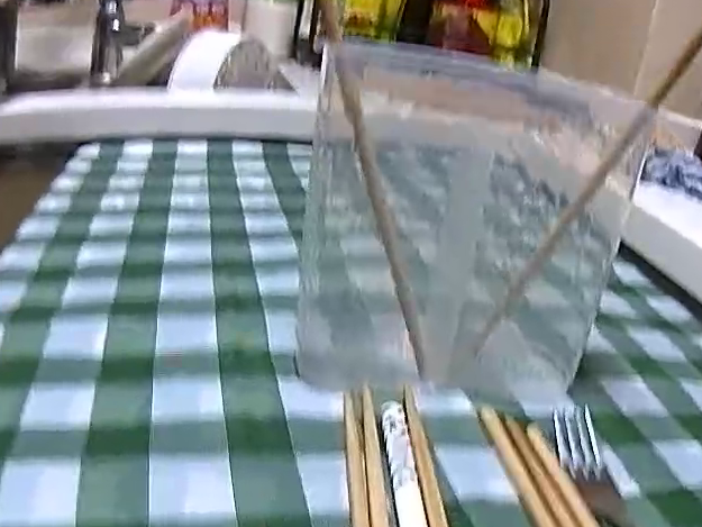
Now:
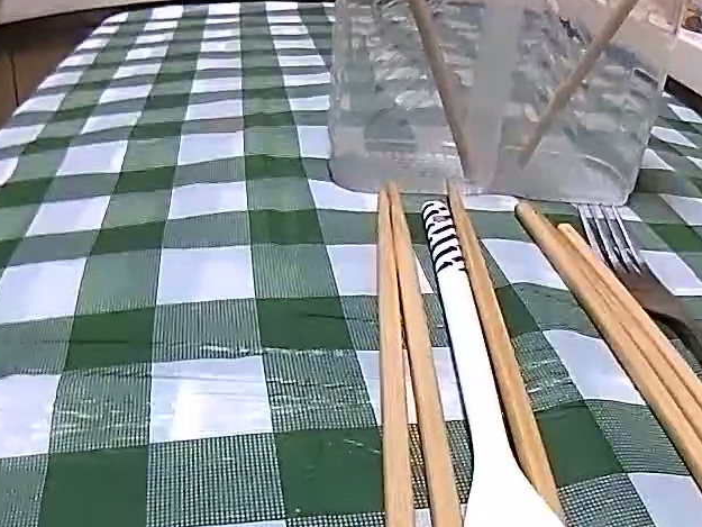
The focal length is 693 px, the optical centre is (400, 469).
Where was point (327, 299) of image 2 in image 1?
[299, 519]
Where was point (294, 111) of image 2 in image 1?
[262, 293]
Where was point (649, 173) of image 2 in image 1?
[591, 357]
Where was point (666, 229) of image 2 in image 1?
[602, 421]
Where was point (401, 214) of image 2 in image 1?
[371, 415]
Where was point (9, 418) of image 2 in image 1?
out of view
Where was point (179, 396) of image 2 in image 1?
out of view
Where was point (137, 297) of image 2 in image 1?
[131, 508]
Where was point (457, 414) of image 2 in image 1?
out of view
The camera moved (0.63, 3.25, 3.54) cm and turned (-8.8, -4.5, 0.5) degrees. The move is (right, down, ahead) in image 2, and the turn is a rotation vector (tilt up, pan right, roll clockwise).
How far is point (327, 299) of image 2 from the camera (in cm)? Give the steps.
Match in image 1: (299, 519)
Lens distortion: small
With the camera's turn undone = (299, 519) rotated by (8.8, 4.5, -0.5) degrees = (354, 413)
Shift in y = 413 − 299 = 114 px
Pixels from centre = 413 − 469 = -56 px
Depth = (focal length × move down − pixels from centre × move ahead) / shift = (693 × 3.25 − (-56) × 3.54) / 114 = (2252.25 − (-198.24)) / 114 = 2450.49 / 114 = 21.5 cm
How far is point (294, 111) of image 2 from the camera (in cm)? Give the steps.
Match in image 1: (262, 293)
Lens distortion: too large to triangulate
Estimated depth ≈ 33.4 cm
